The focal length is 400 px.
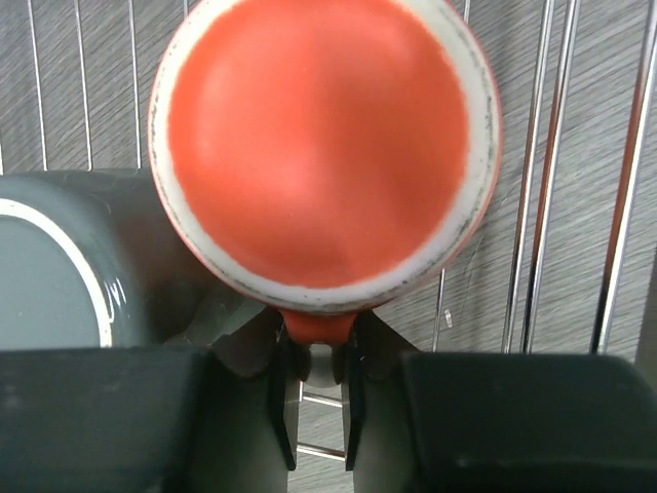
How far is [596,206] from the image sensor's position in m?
0.168

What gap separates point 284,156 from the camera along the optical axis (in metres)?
0.072

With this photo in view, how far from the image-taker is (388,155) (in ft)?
0.236

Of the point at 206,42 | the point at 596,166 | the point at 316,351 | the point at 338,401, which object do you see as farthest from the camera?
the point at 338,401

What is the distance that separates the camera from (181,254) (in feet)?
0.398

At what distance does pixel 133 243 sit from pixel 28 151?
0.203m

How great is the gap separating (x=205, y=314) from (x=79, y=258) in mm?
42

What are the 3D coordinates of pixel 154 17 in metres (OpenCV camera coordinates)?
(-0.093, -0.121, 0.211)

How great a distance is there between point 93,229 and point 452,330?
156mm

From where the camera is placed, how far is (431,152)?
72 millimetres

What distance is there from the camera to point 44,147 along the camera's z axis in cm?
24.3

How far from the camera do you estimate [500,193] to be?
178mm

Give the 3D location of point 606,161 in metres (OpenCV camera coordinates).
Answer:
(0.114, -0.035, 0.165)

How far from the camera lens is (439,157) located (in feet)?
0.237

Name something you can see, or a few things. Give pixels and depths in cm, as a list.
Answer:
- grey mug [62, 257]: 10.7 cm
- orange mug [318, 144]: 7.2 cm

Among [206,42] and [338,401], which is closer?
[206,42]

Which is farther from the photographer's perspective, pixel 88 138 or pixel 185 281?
pixel 88 138
